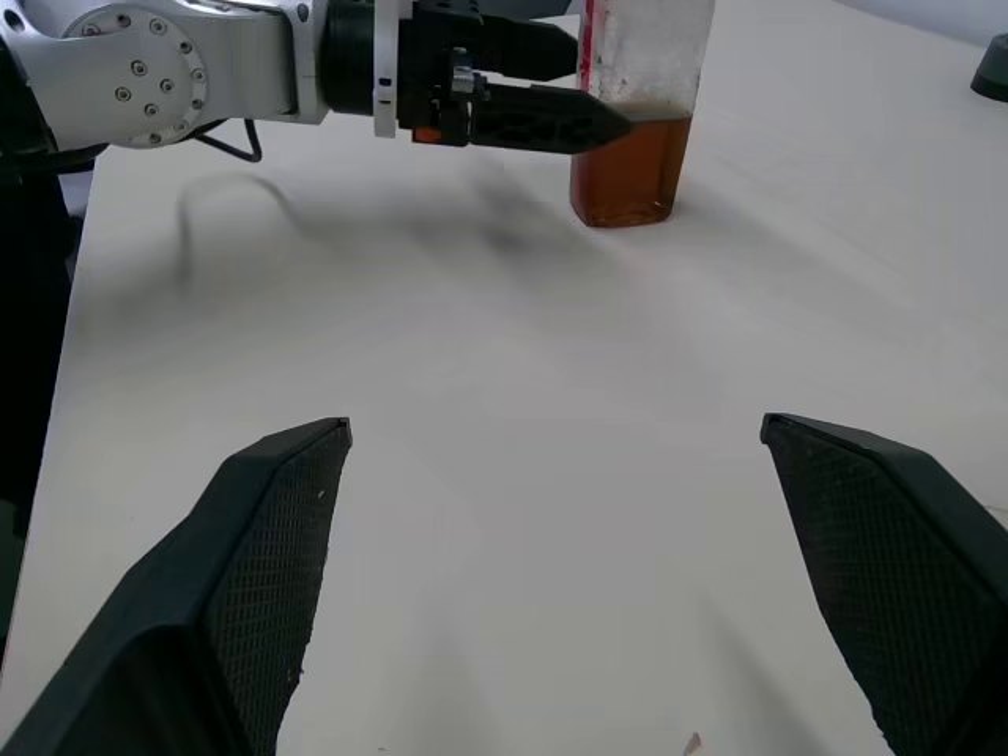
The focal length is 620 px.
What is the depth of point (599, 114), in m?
0.292
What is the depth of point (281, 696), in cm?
7.2
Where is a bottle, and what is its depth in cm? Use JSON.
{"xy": [641, 46], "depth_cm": 29.2}
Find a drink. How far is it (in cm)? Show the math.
Pixel: (624, 181)
Edges: (571, 181), (681, 169)
Size in the image = sqrt((681 - 571)**2 + (181 - 169)**2) = 111 px
True size ~ 5.9 cm
Depth = focal length * true size / size in the image = 620 * 5.9 / 111 = 33.0 cm
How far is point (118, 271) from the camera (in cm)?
31.3
